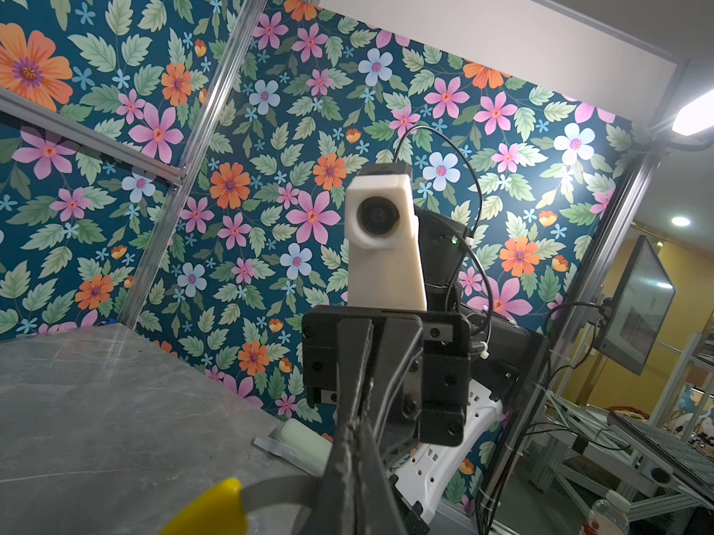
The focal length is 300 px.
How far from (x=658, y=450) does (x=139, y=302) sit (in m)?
1.136

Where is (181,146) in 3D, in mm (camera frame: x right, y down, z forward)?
(-460, -297, 787)

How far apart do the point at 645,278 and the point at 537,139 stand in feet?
1.145

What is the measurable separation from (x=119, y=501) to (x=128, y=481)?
0.032 meters

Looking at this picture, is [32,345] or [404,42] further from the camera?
[404,42]

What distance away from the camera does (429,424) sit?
0.170 metres

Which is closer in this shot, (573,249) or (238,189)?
(573,249)

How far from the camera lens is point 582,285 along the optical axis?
2.174ft

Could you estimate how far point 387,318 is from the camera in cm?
16.9

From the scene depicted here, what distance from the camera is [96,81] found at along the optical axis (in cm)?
55.3

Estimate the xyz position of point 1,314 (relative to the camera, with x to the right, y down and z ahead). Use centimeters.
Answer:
(-67.1, 8.2, 55.9)

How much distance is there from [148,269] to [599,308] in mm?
1035

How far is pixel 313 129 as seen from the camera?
2.564ft

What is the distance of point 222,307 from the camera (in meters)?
0.811

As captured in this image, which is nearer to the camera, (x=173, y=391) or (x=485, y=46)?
(x=173, y=391)

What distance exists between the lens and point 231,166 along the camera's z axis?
0.813m

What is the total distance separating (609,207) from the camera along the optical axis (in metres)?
0.673

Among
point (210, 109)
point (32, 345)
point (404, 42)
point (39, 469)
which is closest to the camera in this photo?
point (39, 469)

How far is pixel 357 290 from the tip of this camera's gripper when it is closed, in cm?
10.5

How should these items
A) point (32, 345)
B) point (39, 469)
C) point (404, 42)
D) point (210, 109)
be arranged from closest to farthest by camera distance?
point (39, 469)
point (32, 345)
point (404, 42)
point (210, 109)

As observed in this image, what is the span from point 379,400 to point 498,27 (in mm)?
948

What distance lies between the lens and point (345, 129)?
0.768m

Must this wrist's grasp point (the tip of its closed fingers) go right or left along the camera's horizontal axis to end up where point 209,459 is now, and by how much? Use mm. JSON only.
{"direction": "left", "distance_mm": 257}

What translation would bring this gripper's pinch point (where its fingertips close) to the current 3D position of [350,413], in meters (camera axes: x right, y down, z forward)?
(-0.001, 0.002, 0.024)

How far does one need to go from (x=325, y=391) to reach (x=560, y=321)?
26.60 inches

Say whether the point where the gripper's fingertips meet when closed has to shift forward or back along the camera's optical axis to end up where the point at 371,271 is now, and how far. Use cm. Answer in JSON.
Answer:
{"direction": "forward", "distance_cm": 8.7}

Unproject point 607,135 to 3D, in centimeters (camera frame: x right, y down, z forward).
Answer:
(56.3, -27.7, 67.7)
